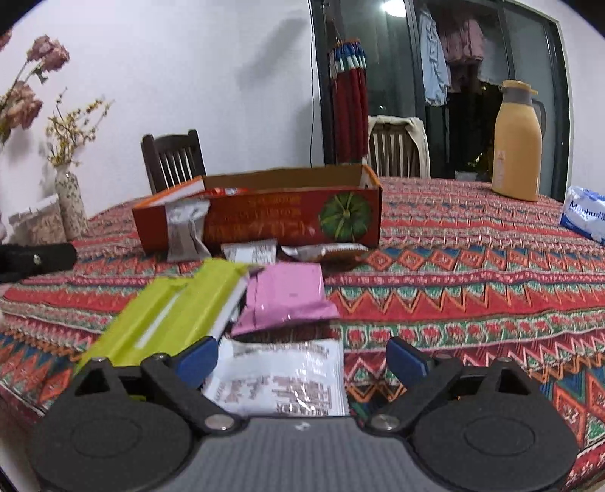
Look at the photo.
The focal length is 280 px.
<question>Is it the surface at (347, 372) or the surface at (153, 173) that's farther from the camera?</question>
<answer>the surface at (153, 173)</answer>
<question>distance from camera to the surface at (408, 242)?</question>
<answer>0.326 m</answer>
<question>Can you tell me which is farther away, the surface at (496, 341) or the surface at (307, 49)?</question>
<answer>the surface at (307, 49)</answer>
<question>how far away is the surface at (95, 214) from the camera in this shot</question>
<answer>0.693 m</answer>
